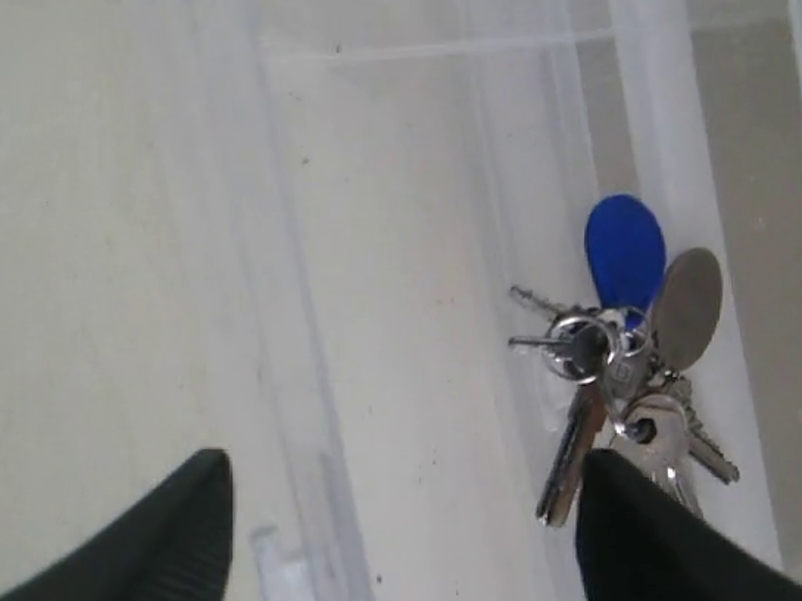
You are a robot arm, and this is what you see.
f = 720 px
Query: I need the offset from my fingertips to the glossy blue plastic fob along my own left/right, up/down and forward/back axes. (in mm) A rough figure will do. Leave out the unit. Positive means right and up and forward.
Result: 64, 11, 107
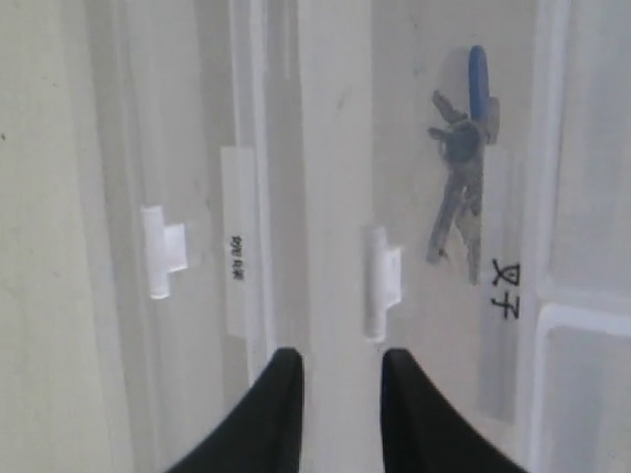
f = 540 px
Query: I need the offset from my fingertips to the blue fob at (477,83) along my own left/right, up/down and forward/back axes. (in mm) A rough figure will do. Leave out the unit. Use signs: + is right and up and forward.
Result: 34, 60, 47
